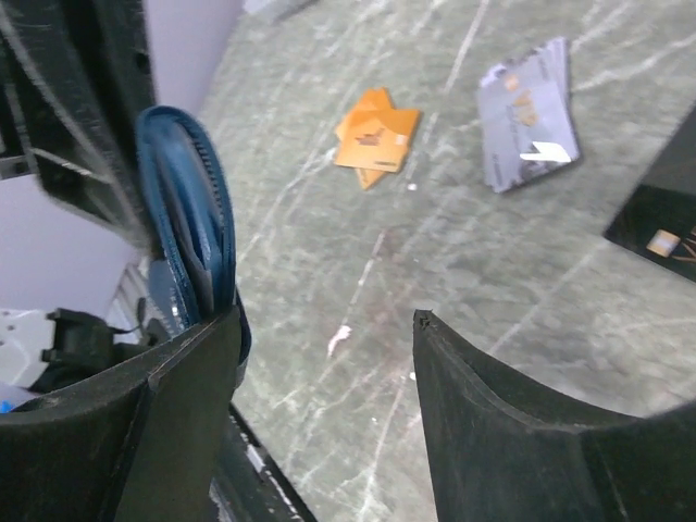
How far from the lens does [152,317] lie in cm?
66.8

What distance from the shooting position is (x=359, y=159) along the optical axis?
0.419 meters

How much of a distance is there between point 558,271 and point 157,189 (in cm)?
21.5

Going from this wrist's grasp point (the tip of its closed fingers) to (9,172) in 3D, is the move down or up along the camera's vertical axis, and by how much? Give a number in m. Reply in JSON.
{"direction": "up", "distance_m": 0.060}

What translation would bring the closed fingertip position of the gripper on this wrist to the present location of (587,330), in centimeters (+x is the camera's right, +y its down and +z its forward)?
(13.3, 1.8, 9.8)

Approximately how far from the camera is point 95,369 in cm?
48.5

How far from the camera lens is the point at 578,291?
0.839ft

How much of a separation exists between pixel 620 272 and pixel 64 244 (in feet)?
2.522

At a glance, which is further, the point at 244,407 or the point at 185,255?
the point at 244,407

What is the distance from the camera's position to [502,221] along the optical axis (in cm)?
30.1

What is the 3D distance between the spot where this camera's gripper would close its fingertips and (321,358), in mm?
250

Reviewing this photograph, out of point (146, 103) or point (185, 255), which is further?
point (146, 103)

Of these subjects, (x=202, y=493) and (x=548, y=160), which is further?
(x=548, y=160)

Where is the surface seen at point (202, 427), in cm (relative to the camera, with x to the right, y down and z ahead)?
(-3.4, 3.9, 11.0)

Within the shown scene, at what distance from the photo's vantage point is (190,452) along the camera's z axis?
102mm

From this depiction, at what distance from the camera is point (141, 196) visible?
19.0 cm

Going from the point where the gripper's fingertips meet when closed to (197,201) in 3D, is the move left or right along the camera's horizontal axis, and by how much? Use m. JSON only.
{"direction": "left", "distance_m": 0.040}

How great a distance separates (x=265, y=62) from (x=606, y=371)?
1.807ft

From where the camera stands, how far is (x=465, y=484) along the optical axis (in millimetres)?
83

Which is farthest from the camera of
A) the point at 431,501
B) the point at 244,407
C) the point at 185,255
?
the point at 244,407

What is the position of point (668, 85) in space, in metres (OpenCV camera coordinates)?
(0.169, -0.093, 0.249)

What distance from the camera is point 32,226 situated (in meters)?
0.700

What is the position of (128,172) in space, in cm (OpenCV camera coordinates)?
(-8.9, -3.6, 18.9)

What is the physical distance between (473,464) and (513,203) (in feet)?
0.801

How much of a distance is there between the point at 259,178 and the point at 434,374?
1.552ft

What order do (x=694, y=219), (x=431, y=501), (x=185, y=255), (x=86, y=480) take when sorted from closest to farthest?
(x=86, y=480) → (x=185, y=255) → (x=694, y=219) → (x=431, y=501)
